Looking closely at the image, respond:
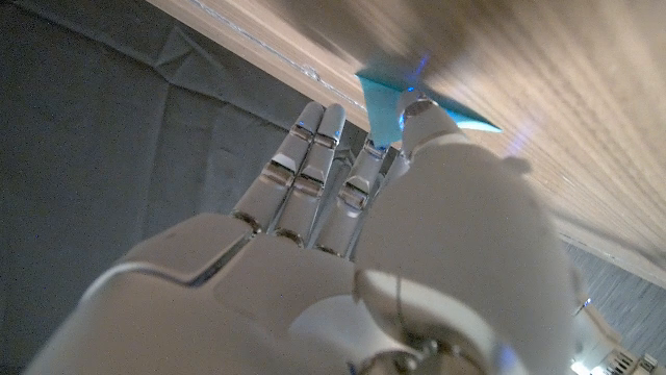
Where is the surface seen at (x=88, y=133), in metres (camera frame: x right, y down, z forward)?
(-0.480, -0.111, 0.448)

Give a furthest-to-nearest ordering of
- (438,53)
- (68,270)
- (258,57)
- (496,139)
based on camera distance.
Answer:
(68,270) > (258,57) > (496,139) > (438,53)

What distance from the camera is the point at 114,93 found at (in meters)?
0.437

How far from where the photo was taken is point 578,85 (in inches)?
2.86

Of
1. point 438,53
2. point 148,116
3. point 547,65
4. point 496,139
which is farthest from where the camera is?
point 148,116

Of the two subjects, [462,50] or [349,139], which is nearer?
[462,50]

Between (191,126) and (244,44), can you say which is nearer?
(244,44)

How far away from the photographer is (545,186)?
21.2 centimetres

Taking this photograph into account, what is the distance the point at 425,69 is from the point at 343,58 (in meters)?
0.066

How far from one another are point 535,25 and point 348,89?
0.191 m

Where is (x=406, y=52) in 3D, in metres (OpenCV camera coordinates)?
(0.032, -0.061, 0.107)

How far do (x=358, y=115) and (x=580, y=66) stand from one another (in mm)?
339

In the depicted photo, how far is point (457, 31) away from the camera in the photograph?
0.253 feet

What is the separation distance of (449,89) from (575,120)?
52mm

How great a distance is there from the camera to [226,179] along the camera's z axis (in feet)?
1.758

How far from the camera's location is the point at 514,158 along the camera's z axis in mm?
179

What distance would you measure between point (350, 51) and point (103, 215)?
2.097ft

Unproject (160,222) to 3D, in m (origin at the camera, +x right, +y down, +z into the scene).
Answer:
(-0.406, 0.057, 0.532)

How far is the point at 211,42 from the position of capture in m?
0.446

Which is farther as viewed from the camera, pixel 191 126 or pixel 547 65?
pixel 191 126

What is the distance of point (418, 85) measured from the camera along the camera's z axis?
5.35 inches

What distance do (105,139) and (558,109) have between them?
659 mm

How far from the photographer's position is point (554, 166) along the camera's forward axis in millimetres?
150
